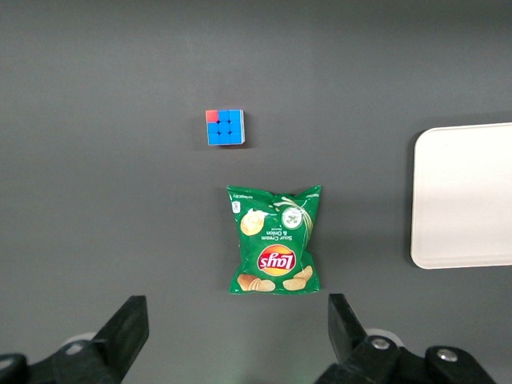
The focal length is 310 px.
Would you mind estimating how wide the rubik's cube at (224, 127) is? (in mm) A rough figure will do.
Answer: 58
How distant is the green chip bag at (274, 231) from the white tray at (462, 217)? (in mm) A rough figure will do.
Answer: 349
